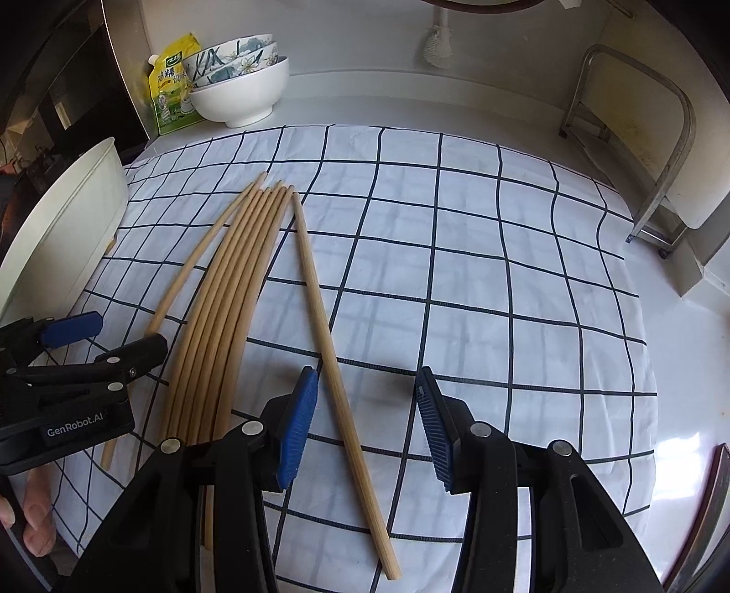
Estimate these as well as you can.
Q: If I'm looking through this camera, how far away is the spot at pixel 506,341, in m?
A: 0.133
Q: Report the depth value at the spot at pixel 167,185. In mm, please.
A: 221
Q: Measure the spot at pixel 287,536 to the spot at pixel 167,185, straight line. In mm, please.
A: 321
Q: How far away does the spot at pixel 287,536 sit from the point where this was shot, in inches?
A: 3.7
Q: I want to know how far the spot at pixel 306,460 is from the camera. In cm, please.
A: 11.1
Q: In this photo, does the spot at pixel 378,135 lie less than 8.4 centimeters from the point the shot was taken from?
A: no
